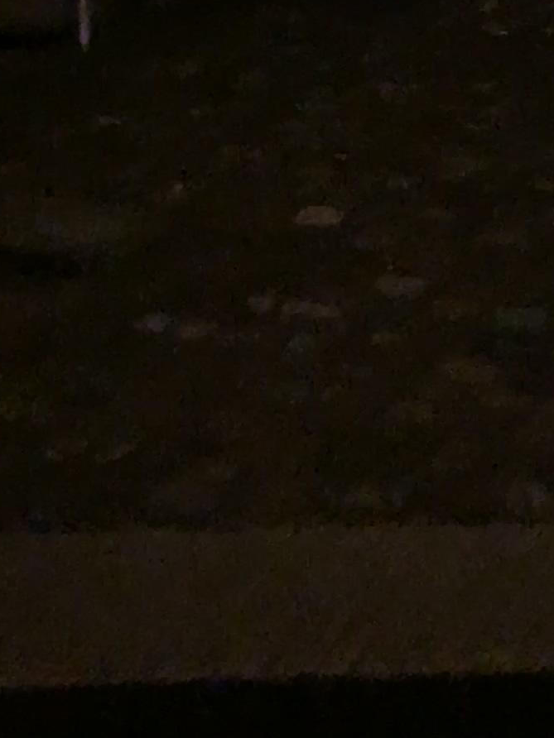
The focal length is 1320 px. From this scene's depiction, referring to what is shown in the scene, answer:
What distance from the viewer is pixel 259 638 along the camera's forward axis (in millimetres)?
1460

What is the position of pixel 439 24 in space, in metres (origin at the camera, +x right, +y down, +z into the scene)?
(0.53, -1.13, 4.23)

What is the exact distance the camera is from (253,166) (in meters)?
2.98

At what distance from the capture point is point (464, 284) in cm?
239

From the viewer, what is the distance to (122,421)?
6.34 ft

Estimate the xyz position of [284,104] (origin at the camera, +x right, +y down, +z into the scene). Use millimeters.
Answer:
(17, -688, 3400)

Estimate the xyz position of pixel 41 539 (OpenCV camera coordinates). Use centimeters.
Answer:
(-28, 20, 162)

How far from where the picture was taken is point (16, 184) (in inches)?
115

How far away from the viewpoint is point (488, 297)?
2.34 m

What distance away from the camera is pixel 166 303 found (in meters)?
2.35

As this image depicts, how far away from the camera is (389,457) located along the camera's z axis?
183 cm

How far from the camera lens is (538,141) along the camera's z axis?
10.2ft
